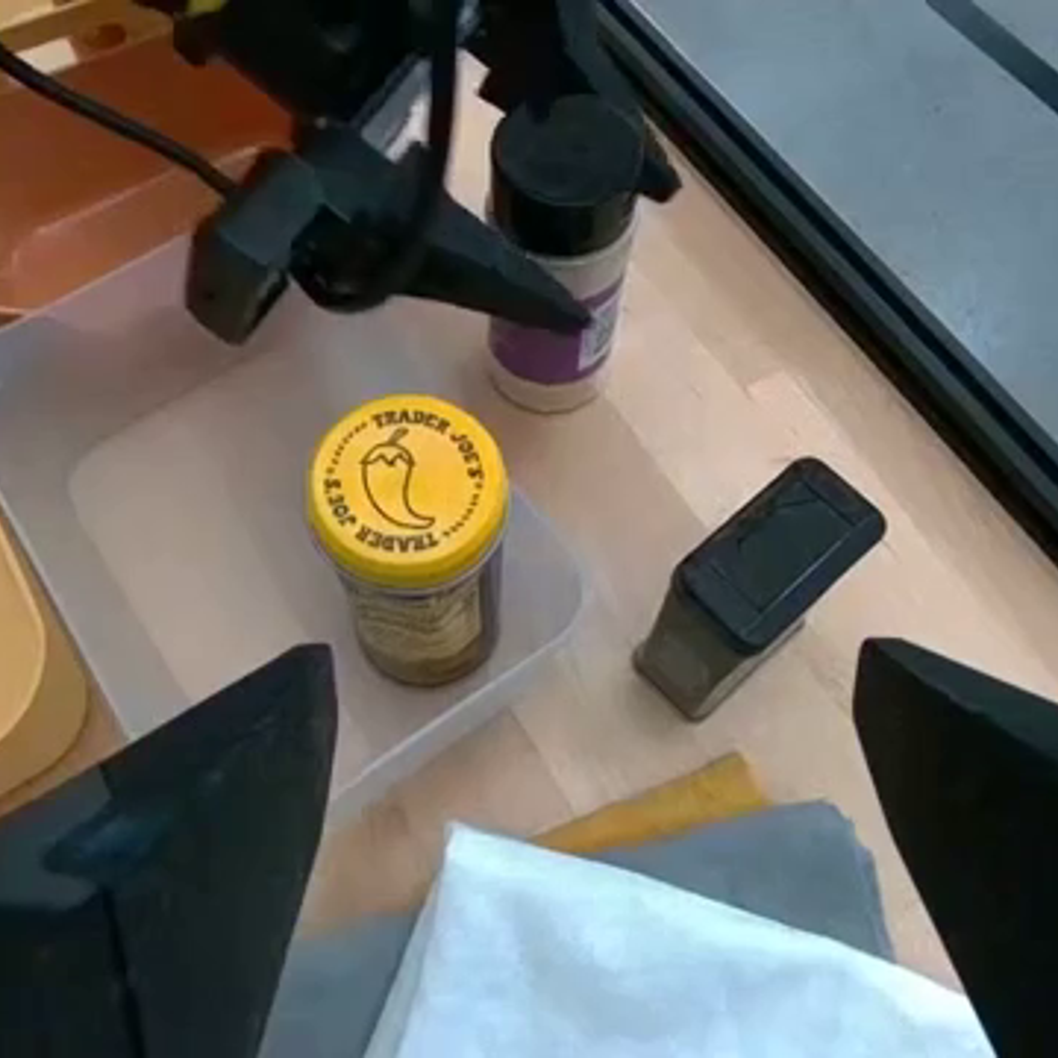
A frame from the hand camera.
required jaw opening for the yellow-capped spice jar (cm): 4
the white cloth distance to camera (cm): 27
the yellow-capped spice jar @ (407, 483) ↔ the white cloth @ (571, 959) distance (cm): 14
